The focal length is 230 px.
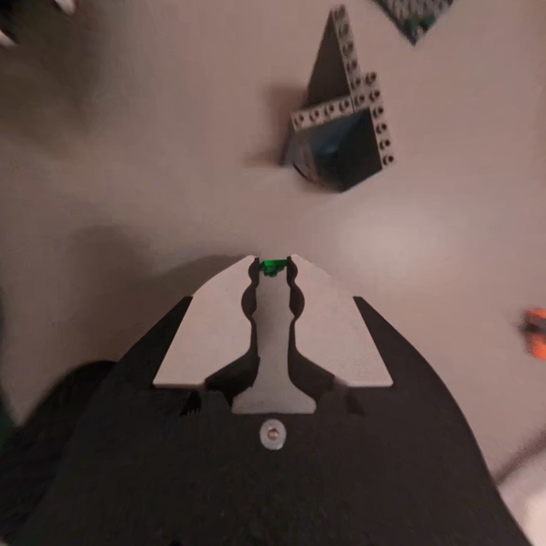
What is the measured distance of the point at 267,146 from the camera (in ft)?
0.57

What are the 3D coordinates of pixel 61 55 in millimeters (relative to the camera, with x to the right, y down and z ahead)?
(-148, -152, 160)

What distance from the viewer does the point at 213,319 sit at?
84 millimetres

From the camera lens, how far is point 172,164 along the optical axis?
0.17 metres

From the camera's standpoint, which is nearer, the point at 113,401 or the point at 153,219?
the point at 113,401

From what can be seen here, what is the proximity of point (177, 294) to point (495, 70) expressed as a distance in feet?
0.99

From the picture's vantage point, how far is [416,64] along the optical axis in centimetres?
17.1

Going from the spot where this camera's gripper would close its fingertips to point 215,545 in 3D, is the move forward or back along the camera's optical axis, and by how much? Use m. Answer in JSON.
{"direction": "back", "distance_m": 0.108}

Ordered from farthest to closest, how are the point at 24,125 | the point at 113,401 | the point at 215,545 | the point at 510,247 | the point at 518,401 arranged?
the point at 518,401, the point at 510,247, the point at 24,125, the point at 113,401, the point at 215,545

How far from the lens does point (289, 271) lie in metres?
0.12

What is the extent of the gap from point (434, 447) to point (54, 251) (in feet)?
0.81

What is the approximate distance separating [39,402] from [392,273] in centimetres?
31.4

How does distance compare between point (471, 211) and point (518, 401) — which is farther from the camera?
point (518, 401)

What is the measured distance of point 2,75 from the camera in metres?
0.16

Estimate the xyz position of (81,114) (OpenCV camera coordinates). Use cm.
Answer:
(-13.8, -11.5, 16.6)

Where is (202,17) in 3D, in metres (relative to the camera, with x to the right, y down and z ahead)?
(-0.050, -0.180, 0.162)

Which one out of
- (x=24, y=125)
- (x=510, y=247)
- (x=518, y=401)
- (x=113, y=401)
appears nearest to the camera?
(x=113, y=401)

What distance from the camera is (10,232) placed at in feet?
0.57

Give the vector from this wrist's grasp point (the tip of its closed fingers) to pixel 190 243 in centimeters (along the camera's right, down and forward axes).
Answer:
(-6.5, -1.5, 3.7)

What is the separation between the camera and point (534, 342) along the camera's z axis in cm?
20.3

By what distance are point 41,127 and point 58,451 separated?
24.3cm

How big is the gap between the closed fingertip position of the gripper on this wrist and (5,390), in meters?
0.25

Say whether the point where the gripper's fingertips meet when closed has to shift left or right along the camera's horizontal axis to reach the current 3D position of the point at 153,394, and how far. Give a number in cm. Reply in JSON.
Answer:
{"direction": "left", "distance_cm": 3.2}

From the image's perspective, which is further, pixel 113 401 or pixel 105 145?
pixel 105 145

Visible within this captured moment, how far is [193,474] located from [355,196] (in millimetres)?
189

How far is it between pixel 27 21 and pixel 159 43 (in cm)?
8.8

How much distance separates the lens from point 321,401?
58mm
